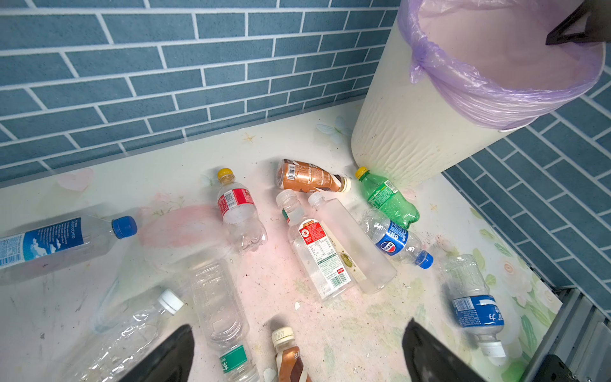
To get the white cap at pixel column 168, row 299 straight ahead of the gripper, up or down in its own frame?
Move down.
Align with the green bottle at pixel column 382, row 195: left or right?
The green bottle at pixel column 382, row 195? right.
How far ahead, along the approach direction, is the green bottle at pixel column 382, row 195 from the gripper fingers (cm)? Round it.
Around 35 cm forward.
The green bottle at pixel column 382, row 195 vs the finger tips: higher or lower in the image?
The green bottle at pixel column 382, row 195 is higher in the image.
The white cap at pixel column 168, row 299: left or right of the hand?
Left.
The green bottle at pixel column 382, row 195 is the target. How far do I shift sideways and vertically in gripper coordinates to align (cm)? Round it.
Move 19 cm right and 9 cm down.
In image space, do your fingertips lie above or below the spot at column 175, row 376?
The fingertips appear above the spot at column 175, row 376 in the photo.
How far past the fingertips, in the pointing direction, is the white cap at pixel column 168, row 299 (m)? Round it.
Something like 0.16 m.
